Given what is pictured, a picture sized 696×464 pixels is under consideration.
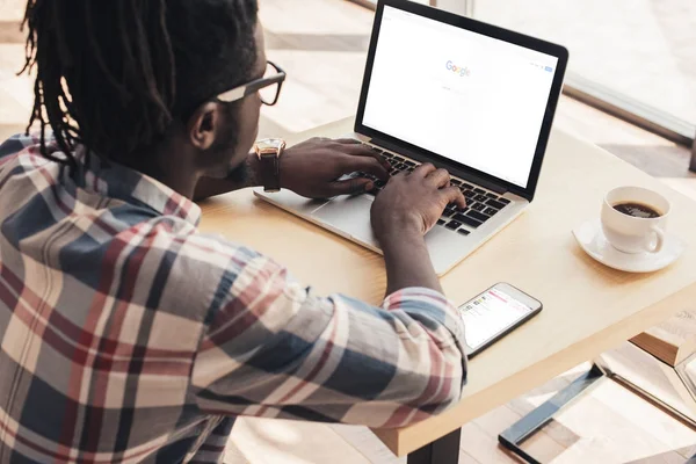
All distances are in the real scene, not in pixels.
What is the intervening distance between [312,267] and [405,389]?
0.36 m

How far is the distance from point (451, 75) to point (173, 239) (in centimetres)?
71

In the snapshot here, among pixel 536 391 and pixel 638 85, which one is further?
pixel 638 85

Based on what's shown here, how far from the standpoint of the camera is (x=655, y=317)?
1.20 metres

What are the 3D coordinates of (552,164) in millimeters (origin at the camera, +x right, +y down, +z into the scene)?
(347, -115, 1529)

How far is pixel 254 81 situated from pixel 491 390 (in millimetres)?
448

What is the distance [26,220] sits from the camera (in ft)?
2.99

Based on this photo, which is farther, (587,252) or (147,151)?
(587,252)

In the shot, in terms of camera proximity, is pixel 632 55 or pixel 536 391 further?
pixel 632 55

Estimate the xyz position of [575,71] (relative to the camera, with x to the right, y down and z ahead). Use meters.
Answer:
(0.88, -0.62, 3.49)

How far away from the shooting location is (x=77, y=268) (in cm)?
86

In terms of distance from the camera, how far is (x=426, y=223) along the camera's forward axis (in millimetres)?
1257

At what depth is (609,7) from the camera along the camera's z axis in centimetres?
344

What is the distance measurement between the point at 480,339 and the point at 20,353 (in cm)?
54

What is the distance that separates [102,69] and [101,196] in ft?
0.43

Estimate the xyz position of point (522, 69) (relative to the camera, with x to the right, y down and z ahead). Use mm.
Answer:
(263, -246, 1360)

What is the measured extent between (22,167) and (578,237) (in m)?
0.76

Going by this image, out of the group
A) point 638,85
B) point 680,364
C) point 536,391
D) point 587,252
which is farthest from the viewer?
point 638,85

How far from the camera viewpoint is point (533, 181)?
54.6 inches

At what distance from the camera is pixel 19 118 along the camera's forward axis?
337cm

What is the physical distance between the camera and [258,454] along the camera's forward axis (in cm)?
195

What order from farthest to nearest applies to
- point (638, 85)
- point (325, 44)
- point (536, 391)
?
point (325, 44) > point (638, 85) > point (536, 391)

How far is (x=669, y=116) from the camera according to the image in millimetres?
3145
